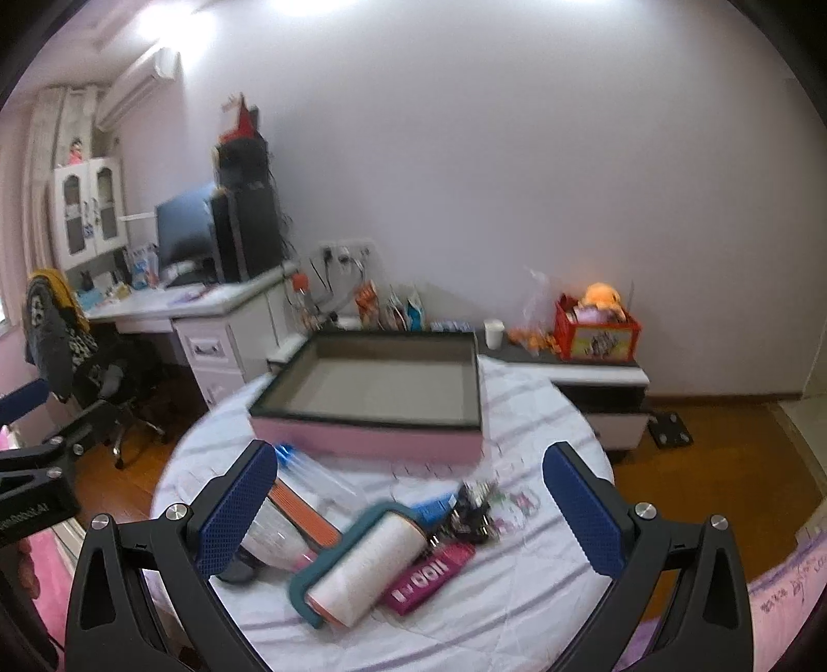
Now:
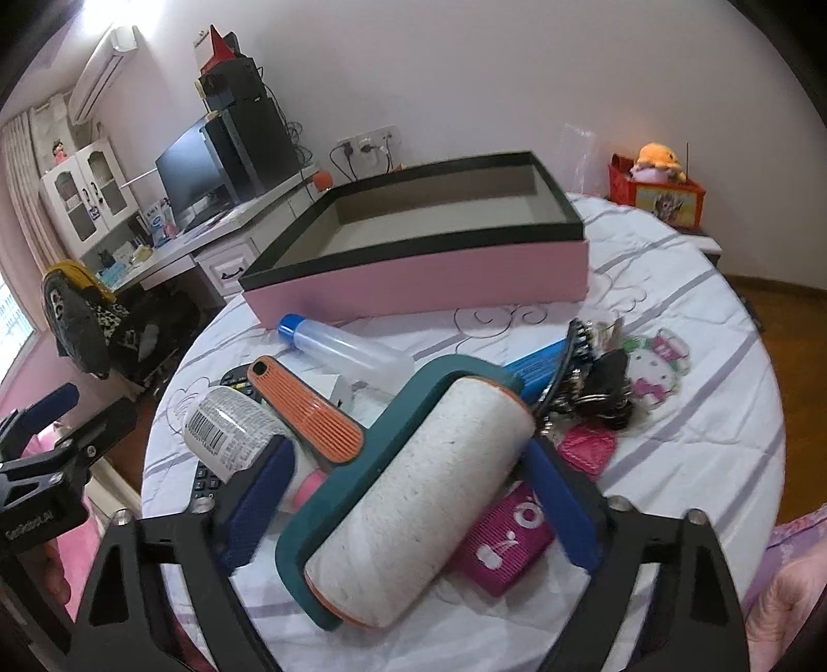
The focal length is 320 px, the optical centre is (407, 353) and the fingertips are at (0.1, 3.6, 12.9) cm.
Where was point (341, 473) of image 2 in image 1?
[327, 552]
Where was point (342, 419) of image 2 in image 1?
[326, 524]
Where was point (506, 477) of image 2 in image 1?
[409, 564]
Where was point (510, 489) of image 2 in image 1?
[411, 568]
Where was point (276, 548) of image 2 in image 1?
[289, 587]
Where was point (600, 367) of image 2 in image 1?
[471, 513]
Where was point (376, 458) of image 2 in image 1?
[346, 546]
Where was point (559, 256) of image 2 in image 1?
[462, 441]
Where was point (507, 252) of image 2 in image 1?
[430, 436]
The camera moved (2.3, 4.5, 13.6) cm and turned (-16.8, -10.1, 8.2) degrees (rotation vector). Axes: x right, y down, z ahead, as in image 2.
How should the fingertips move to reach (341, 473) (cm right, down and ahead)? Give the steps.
Match in image 1: (327, 552)
Lens distortion: too large to triangulate
Estimated depth ≈ 12.3 cm
Right of the camera ≈ -2.7 cm
Down from the camera ≈ 4.9 cm
From the fingertips = (right, down, depth) - fingertips = (-2.7, 4.9, 12.3) - (0.1, 3.6, 12.9) = (-2.8, 1.3, -0.6) cm
If I closed now, would that point be between the fingertips? maybe
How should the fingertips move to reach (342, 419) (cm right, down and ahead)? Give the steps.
Match in image 1: (326, 524)
Lens distortion: too large to triangulate
Estimated depth ≈ 13.8 cm
Right of the camera = (x - centre x) × depth / focal length = (342 - 407) × 13.8 / 320 = -2.8 cm
Down from the camera = (y - centre y) × depth / focal length = (419 - 353) × 13.8 / 320 = 2.8 cm
From the fingertips = (right, down, depth) - fingertips = (-2.8, 2.8, 13.8) - (0.1, 3.6, 12.9) = (-2.9, -0.8, 0.9) cm
If I closed now, would that point be between the fingertips? maybe
